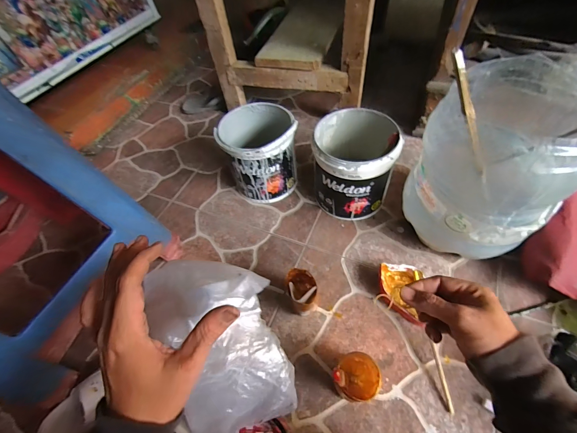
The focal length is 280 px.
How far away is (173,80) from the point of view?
120.6 cm

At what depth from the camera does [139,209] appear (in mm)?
555

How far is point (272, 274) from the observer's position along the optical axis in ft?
2.060

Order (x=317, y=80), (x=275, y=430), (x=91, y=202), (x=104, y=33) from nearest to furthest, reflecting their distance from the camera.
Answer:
1. (x=275, y=430)
2. (x=91, y=202)
3. (x=317, y=80)
4. (x=104, y=33)

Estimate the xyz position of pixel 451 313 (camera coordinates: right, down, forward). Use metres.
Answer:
(0.158, 0.094, 0.270)

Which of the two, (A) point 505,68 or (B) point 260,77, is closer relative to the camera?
(A) point 505,68

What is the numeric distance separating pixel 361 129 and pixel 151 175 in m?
0.639

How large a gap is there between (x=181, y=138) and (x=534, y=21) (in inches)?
52.02

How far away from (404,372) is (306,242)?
1.057 ft

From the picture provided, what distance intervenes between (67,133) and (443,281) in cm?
115.0

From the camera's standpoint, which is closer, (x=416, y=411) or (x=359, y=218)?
(x=416, y=411)

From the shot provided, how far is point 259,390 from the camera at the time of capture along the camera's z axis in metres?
0.275

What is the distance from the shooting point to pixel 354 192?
0.609 m

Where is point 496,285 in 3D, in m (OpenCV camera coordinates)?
(0.427, 0.142, 0.571)

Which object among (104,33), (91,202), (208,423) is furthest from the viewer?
(104,33)

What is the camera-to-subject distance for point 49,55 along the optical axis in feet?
2.901

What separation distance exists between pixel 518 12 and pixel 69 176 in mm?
1485

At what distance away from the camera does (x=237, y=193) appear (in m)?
0.788

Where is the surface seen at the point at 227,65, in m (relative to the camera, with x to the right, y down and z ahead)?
(-0.186, -0.463, 0.852)

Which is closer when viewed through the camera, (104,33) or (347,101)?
(347,101)

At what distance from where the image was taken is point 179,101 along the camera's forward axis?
1.125 metres

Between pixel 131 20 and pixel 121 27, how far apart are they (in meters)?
0.060

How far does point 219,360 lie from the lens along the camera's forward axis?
26.4 centimetres
